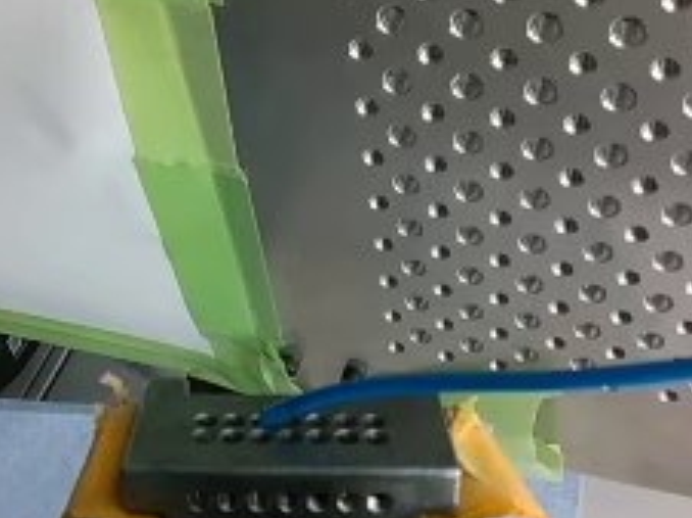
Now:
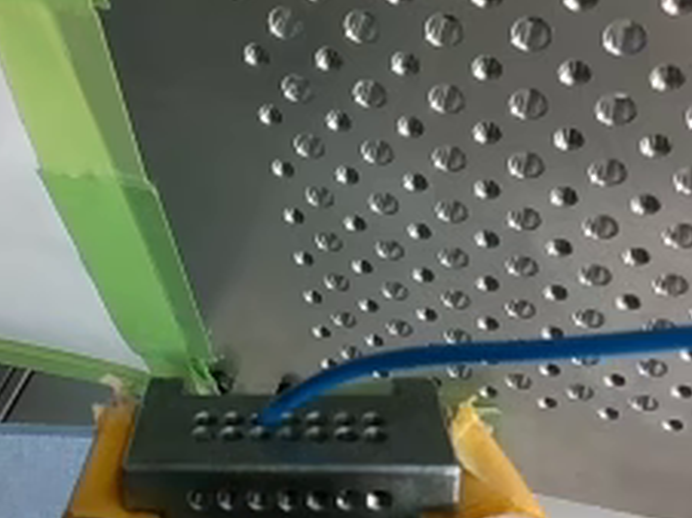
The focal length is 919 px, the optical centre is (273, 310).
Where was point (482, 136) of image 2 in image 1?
[571, 127]
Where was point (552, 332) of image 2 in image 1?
[622, 317]
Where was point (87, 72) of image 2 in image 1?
[193, 64]
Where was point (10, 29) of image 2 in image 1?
[124, 23]
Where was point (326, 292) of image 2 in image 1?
[401, 277]
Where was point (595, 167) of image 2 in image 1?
[677, 157]
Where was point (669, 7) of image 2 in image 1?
out of view
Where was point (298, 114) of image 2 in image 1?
[394, 106]
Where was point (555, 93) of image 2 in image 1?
[645, 88]
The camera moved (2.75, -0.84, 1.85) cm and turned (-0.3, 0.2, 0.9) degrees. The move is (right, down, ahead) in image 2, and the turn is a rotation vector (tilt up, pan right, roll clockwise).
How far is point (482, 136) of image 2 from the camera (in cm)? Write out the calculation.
Same point in image 1: (571, 127)
Lens distortion: small
With the camera's turn undone = (571, 127) rotated by (0.3, -0.2, -0.9) degrees = (565, 118)
Parallax in x = 565 − 482 = 83 px
Pixels from centre = 565 − 273 = 292 px
Depth = (focal length × move right − pixels from centre × move ahead) ÷ parallax = (919 × 2.75 − 292 × 1.85) ÷ 83 = (2527.25 − 540.2) ÷ 83 = 1987.05 ÷ 83 = 23.9 cm
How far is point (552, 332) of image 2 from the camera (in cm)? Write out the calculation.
Same point in image 1: (622, 317)
Lens distortion: small
With the camera's turn undone = (622, 317) rotated by (0.3, -0.2, -0.9) degrees = (618, 307)
Parallax in x = 618 − 552 = 66 px
Pixels from centre = 618 − 273 = 345 px
Depth = (focal length × move right − pixels from centre × move ahead) ÷ parallax = (919 × 2.75 − 345 × 1.85) ÷ 66 = (2527.25 − 638.25) ÷ 66 = 1889 ÷ 66 = 28.6 cm
